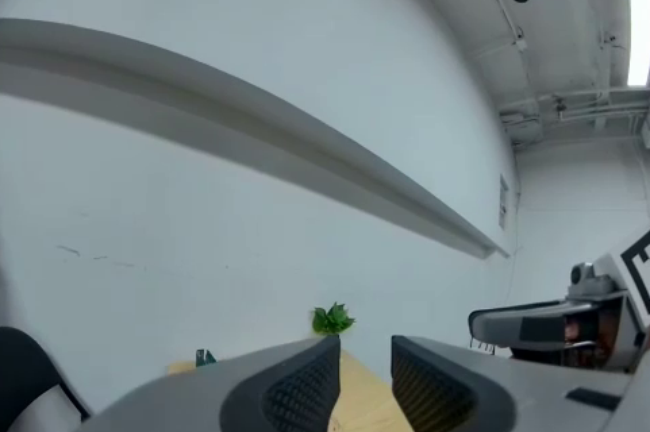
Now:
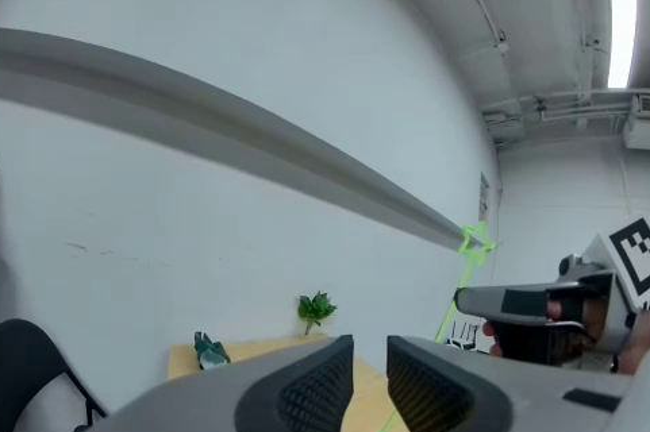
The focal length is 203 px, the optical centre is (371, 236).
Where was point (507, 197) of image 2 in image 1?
[526, 201]
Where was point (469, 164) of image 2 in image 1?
[489, 165]
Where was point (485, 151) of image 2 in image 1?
[504, 153]
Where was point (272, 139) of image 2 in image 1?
[285, 134]
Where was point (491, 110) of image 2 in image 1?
[508, 110]
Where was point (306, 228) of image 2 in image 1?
[321, 233]
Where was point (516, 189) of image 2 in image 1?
[535, 192]
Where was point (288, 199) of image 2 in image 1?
[302, 200]
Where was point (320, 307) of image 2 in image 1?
[337, 320]
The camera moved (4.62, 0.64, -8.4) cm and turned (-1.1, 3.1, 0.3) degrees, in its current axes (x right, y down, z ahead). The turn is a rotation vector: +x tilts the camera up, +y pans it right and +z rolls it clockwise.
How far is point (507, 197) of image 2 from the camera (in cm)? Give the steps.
In image 1: (526, 201)
Lens distortion: too large to triangulate
Depth by eye ≈ 270.4 cm
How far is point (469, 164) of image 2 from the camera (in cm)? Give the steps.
In image 1: (489, 165)
Lens distortion: too large to triangulate
Depth by eye ≈ 182.0 cm
